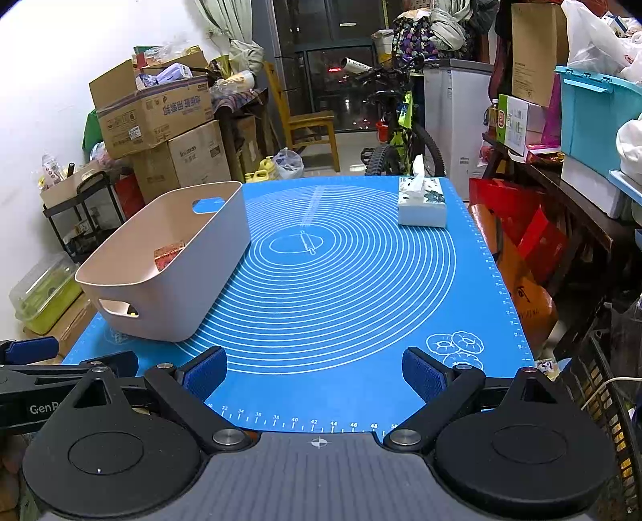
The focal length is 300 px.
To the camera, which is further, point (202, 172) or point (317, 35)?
point (317, 35)

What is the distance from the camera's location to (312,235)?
0.570 metres

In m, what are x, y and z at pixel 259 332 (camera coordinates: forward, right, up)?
(0.391, -0.084, -0.068)

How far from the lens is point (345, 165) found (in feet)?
7.459

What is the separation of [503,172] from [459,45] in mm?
1079

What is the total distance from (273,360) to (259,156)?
182.5cm

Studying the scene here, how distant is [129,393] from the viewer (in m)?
0.074

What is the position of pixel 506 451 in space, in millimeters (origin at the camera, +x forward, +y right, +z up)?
(45, 38, -35)

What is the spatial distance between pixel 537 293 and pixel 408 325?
62.3 centimetres

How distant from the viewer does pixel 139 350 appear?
37.9 centimetres

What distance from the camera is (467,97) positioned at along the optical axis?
1.211 metres

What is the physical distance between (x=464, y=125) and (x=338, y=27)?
2263 millimetres

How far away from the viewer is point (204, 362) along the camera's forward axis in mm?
111

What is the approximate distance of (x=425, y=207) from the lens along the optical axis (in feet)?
1.718

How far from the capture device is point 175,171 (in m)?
1.038

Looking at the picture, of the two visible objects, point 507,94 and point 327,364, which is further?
point 507,94

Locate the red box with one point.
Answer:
(169, 255)

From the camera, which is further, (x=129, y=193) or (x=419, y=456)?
(x=129, y=193)
